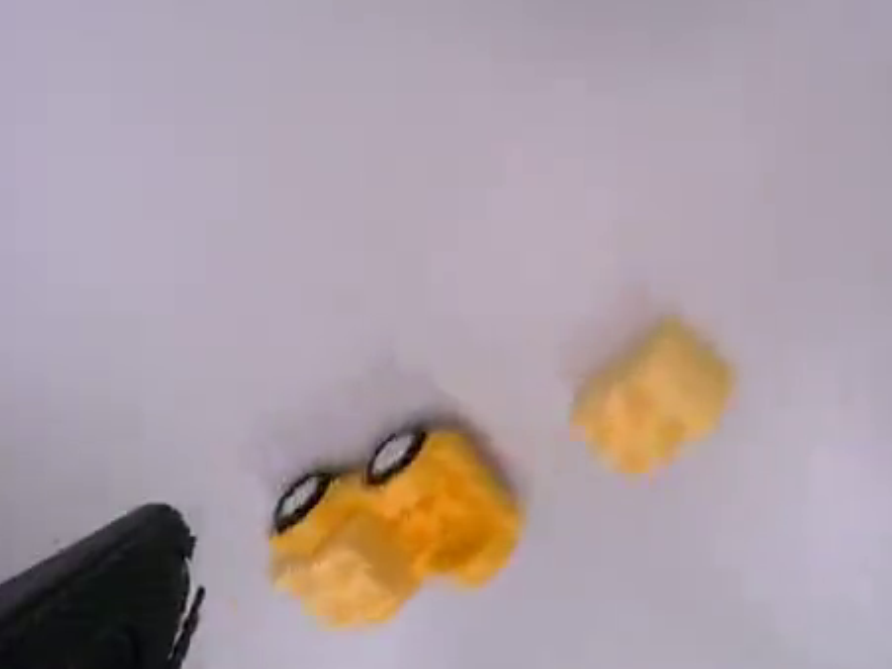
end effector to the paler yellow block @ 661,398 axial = 14 cm
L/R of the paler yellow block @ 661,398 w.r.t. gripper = right
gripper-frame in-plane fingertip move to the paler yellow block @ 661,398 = 3 cm to the right; 8 cm down
